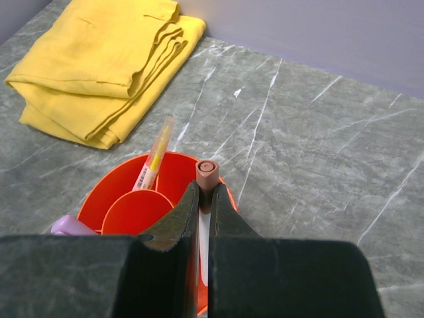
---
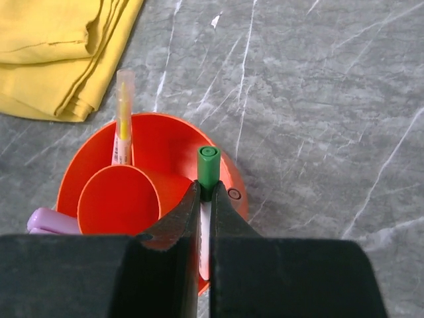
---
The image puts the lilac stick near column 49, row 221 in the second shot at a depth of 18.7 cm.
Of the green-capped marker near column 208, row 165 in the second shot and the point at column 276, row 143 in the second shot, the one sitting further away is the point at column 276, row 143 in the second shot.
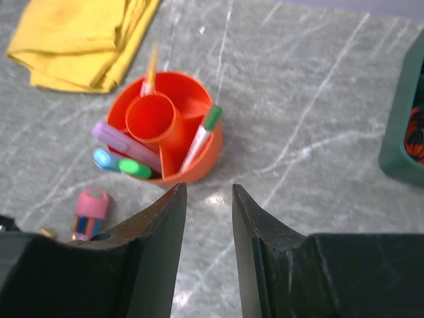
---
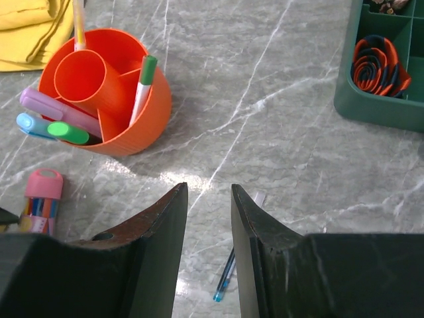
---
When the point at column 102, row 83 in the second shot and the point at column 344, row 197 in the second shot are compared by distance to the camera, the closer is the point at column 344, row 197 in the second shot.
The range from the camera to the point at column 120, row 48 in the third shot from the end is 33.3 cm.
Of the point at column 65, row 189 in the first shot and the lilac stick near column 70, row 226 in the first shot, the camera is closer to the lilac stick near column 70, row 226 in the first shot.
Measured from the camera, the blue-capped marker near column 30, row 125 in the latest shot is 24.8 cm away.
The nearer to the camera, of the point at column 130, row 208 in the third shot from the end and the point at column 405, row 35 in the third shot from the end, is the point at column 130, row 208 in the third shot from the end.
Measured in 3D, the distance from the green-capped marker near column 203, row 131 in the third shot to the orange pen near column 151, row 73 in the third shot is 10.4 cm.
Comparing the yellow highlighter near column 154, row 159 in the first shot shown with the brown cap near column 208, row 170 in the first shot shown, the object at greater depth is the yellow highlighter.
